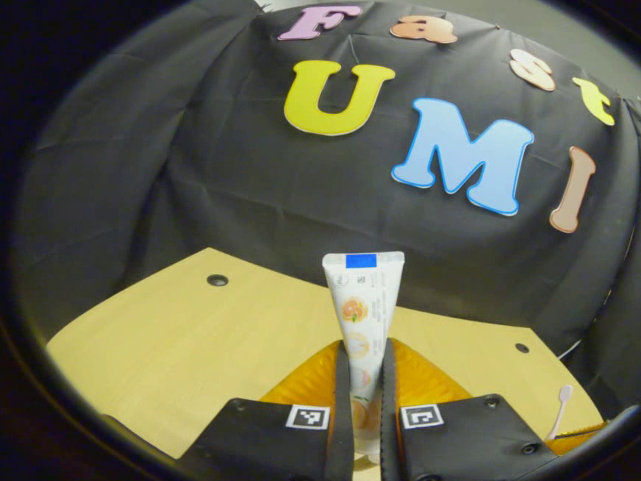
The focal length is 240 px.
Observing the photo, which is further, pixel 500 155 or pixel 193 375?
pixel 500 155

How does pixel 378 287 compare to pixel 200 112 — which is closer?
pixel 378 287

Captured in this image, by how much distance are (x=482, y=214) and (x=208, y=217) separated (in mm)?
814

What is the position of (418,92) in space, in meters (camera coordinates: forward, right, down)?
(0.450, 0.226, -0.436)

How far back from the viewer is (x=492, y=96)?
38.8cm

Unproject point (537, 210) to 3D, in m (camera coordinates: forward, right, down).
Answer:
(0.455, 0.612, -0.105)

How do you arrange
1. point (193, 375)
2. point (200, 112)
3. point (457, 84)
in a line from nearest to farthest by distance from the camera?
point (193, 375) < point (457, 84) < point (200, 112)

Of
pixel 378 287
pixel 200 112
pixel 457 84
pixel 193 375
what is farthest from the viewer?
pixel 200 112

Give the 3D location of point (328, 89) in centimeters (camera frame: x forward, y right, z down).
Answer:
(51.5, -0.1, -46.2)

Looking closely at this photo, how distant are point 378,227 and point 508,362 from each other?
1.793 feet

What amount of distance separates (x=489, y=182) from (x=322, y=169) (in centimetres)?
43.8

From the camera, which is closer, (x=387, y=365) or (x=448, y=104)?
(x=387, y=365)

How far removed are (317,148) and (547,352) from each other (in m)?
0.991

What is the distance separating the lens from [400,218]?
567mm

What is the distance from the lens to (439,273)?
0.576 m

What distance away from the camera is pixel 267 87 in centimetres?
55.2

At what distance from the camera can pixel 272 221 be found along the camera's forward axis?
2.137 ft

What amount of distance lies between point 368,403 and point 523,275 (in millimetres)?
712

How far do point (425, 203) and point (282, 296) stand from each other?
0.444 m

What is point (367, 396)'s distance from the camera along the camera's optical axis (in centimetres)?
9.9

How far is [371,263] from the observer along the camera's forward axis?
90mm

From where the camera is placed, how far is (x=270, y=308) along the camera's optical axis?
49.7 cm

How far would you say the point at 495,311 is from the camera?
1.834 ft
